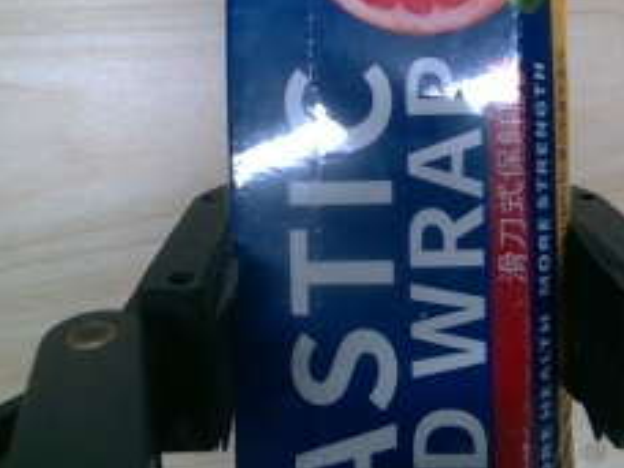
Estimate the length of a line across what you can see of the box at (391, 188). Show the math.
Actual size ≈ 4.2 cm
Edges: (235, 190), (566, 186)
Size in pixels = √((566 − 235)² + (190 − 186)²) = 331 px
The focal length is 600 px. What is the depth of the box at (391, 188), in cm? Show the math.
Depth = focal length × actual size / size in pixels = 600 × 4.2 / 331 = 7.6 cm
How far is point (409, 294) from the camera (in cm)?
7.4
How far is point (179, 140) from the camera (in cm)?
13.9
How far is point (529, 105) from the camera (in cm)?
7.4
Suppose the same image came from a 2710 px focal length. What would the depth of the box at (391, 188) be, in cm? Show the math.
Depth = focal length × actual size / size in pixels = 2710 × 4.2 / 331 = 34.4 cm
